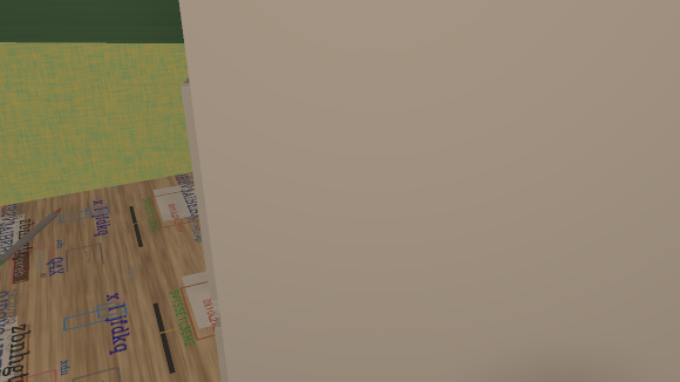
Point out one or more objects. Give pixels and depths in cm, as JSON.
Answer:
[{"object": "pen", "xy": [25, 239], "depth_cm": 68.1}]

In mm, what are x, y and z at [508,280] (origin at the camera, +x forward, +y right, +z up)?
(291, 80, -43)

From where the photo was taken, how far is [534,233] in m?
0.278

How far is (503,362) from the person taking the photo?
1.033 feet

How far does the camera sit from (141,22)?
268 mm

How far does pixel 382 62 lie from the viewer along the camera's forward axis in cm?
24.5

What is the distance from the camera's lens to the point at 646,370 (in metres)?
0.313

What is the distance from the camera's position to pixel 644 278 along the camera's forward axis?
28.7 centimetres

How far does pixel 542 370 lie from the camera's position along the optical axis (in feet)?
1.038

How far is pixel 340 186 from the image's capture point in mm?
272
